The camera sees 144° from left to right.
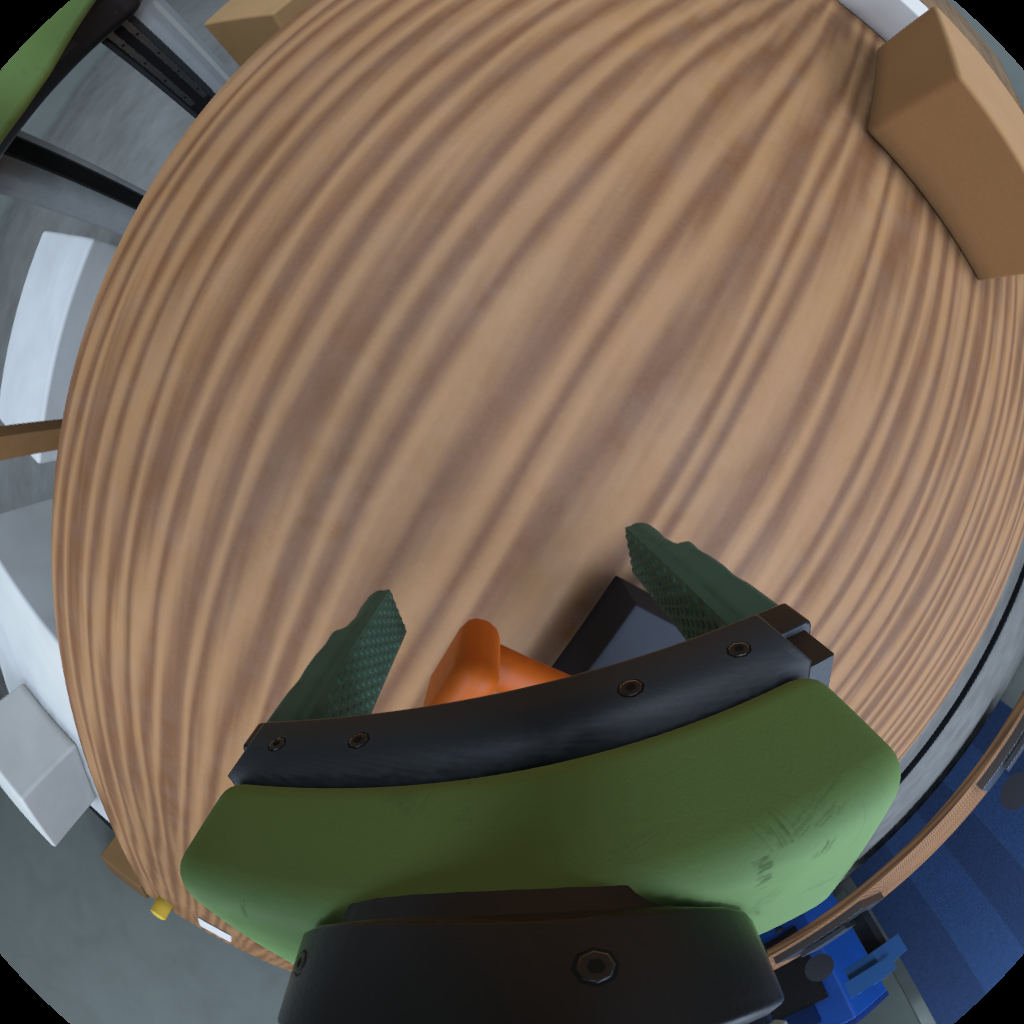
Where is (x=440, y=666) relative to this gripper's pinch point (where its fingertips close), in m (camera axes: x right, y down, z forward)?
(-0.036, 0.045, 0.010)

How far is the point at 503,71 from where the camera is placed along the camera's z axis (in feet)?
0.679

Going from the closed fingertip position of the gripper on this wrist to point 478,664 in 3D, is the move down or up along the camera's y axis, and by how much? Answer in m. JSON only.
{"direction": "down", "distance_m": 0.031}

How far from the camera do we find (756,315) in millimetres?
262

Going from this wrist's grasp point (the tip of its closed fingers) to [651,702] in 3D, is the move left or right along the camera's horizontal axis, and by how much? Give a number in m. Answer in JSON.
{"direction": "right", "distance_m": 0.022}

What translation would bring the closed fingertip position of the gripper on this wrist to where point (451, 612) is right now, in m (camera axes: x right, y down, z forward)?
(-0.047, 0.046, 0.128)

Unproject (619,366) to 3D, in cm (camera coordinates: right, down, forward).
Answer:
(7.7, -10.4, 27.2)

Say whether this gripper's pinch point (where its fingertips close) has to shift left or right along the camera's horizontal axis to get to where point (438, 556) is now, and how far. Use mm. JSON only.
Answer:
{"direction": "left", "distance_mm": 55}

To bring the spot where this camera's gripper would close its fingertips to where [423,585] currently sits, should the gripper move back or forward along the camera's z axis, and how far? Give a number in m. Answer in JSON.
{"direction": "forward", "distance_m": 0.122}

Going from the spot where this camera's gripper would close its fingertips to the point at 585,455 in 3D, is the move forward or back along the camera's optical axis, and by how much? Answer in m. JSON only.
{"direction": "forward", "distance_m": 0.103}

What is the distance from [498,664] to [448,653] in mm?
30

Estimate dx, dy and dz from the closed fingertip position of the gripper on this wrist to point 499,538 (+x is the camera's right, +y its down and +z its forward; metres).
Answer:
(-0.009, -0.013, 0.115)

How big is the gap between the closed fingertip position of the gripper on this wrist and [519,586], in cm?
12.6

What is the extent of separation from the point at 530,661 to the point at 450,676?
0.065 metres

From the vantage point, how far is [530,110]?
0.721 ft

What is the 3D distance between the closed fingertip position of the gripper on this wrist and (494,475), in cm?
12.1

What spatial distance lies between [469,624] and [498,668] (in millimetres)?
31

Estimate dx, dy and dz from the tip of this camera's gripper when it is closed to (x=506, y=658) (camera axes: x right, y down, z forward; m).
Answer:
(-0.003, 0.046, 0.025)

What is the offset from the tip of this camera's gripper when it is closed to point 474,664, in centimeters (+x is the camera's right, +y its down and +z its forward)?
(-1.5, 3.1, -2.2)

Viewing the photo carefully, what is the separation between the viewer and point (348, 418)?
0.907 feet
